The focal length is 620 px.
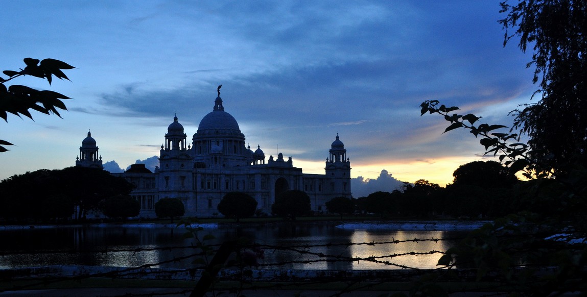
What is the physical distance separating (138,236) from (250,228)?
18.3 meters

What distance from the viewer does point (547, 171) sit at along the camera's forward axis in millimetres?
4508

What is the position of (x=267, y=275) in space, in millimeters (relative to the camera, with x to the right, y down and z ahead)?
(-730, 3629, 17766)

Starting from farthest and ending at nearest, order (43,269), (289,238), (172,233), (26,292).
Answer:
(172,233) → (289,238) → (43,269) → (26,292)

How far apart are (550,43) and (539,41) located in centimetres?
30

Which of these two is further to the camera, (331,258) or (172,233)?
(172,233)

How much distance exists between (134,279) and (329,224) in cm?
5629

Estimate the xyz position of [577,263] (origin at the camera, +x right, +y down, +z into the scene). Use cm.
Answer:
(120, 49, 262)

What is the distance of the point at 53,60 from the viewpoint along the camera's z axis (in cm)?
392

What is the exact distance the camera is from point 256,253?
186 inches

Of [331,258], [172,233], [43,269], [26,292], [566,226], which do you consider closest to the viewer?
[566,226]

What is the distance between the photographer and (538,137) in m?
16.2

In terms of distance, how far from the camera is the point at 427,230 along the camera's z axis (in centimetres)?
5897

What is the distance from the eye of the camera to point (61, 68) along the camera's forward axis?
3.93m

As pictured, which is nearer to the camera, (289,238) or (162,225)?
(289,238)

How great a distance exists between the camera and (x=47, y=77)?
3.96 metres

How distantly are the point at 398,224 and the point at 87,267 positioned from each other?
1907 inches

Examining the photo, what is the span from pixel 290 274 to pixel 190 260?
1216 cm

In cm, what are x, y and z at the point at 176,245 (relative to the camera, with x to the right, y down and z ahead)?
(-730, 604, 3878)

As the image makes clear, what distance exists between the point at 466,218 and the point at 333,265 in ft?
173

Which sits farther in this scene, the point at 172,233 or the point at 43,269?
the point at 172,233

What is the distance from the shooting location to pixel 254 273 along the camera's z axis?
17750 millimetres

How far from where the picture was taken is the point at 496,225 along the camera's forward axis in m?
3.40
